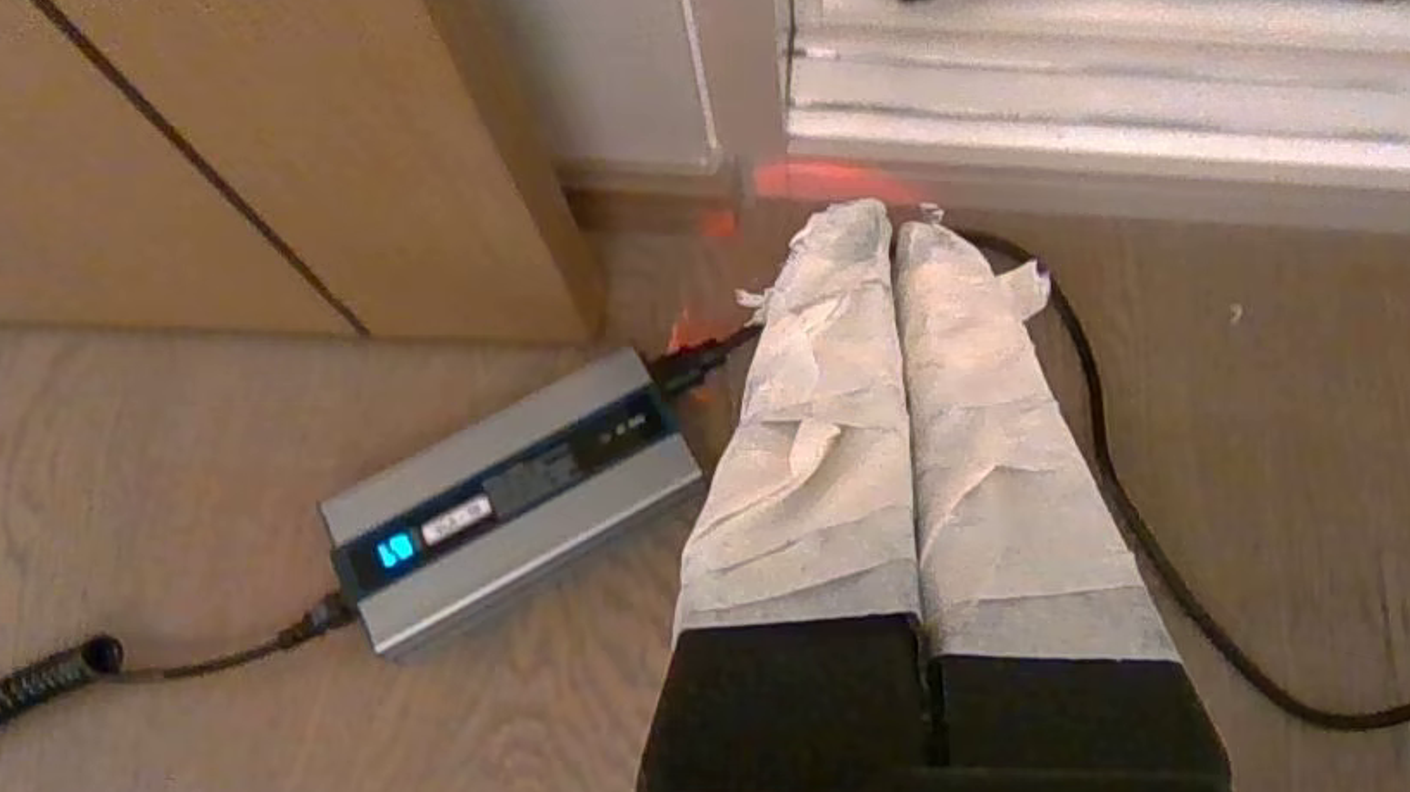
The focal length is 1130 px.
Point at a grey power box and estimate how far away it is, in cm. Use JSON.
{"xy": [499, 504], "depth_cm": 70.8}
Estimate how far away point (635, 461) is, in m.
0.719
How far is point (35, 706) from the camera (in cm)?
70.0
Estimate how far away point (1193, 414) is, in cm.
77.2
